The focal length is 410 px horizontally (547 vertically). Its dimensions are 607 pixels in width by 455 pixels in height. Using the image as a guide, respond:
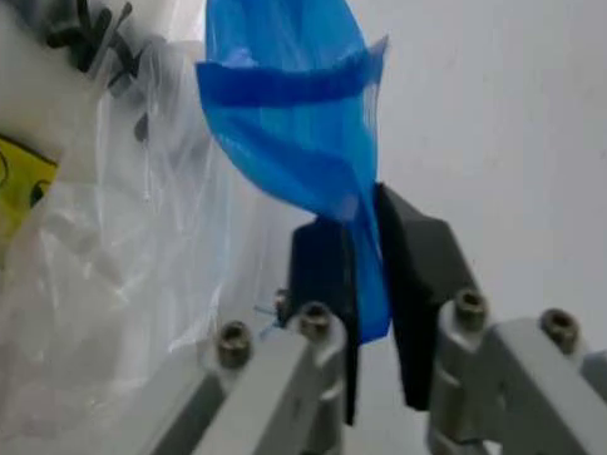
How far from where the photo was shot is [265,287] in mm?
251

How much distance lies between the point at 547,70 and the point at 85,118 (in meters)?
0.277

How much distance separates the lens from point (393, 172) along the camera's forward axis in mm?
247

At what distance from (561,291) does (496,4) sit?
0.457ft

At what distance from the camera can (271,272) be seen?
254 millimetres

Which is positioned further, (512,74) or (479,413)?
(512,74)

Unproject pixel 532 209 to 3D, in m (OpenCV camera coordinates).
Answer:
(0.141, -0.008, 0.245)

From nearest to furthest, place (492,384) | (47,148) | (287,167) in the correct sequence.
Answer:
(492,384)
(287,167)
(47,148)

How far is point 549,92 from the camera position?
243 millimetres

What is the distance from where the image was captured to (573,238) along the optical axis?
0.804 feet

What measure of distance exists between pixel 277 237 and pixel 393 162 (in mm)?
79

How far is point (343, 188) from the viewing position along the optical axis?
111mm

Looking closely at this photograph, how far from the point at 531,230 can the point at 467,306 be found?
196 mm

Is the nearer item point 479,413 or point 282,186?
point 479,413

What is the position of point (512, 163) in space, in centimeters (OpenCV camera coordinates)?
(12.9, -2.9, 24.4)

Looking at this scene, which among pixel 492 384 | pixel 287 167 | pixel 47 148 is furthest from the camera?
pixel 47 148

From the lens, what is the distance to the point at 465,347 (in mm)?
80

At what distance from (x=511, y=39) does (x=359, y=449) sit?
0.211 m

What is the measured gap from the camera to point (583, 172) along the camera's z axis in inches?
9.60

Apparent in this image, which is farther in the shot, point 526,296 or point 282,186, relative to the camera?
point 526,296

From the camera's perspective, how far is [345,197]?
0.111 meters

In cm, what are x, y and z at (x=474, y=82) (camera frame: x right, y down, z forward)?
(10.5, -6.7, 24.3)
